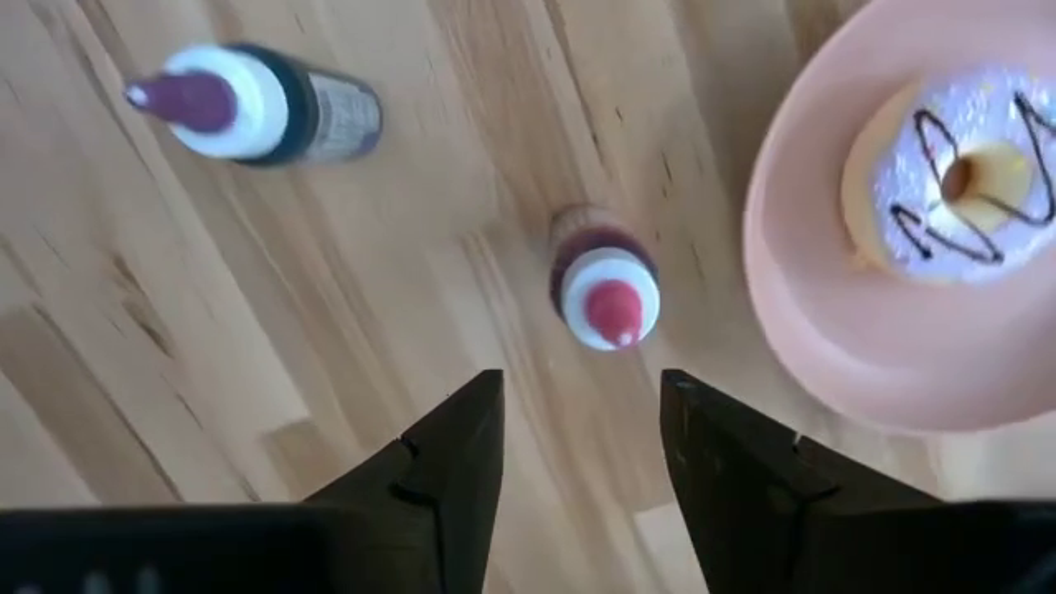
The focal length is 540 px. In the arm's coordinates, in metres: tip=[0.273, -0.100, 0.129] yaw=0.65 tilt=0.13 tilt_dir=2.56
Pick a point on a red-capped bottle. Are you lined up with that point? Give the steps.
Red-capped bottle: at (606, 297)
Where the gripper would land: (581, 332)
Error right in the image ≈ 0.006 m
Error up in the image ≈ 0.010 m
Image right, in the arm's axes = (cos(yaw), sin(yaw)) = (cos(0.65), sin(0.65)) = (0.796, 0.605)
Image up, in the arm's axes = (-sin(yaw), cos(yaw)) = (-0.605, 0.796)
Move = error right · image right + error up · image up = 0.006 · (0.796, 0.605) + 0.010 · (-0.605, 0.796) = (-0.001, 0.012) m
Target = tip + move = (0.273, -0.100) + (-0.001, 0.012) = (0.272, -0.088) m
Distance to move = √((-0.001)² + 0.012²) = 0.012 m
Lined up (within 0.02 m)? 0.012 < 0.02, so yes
